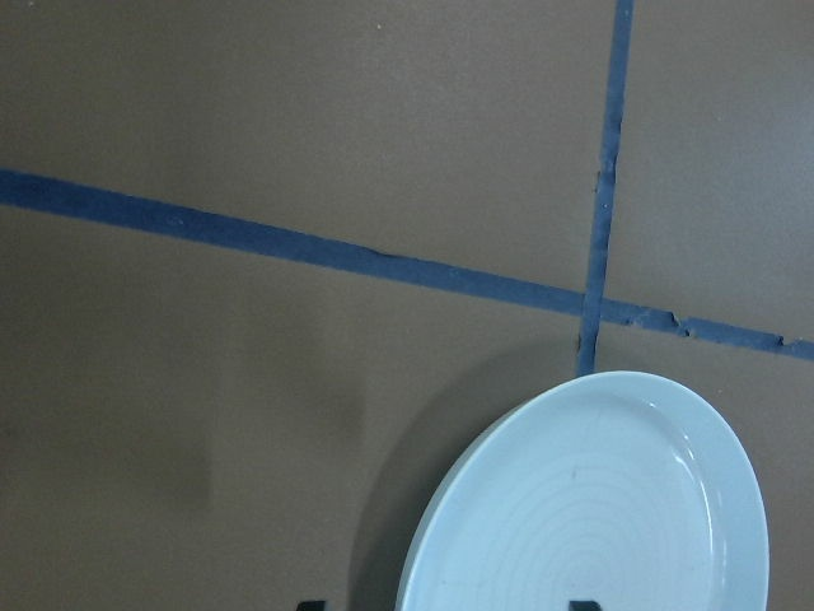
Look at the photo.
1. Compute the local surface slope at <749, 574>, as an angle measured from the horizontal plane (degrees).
46
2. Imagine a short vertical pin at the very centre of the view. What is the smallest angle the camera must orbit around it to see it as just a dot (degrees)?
25
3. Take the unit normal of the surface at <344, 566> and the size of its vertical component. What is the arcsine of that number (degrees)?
90
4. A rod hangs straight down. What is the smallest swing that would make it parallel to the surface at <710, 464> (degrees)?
53
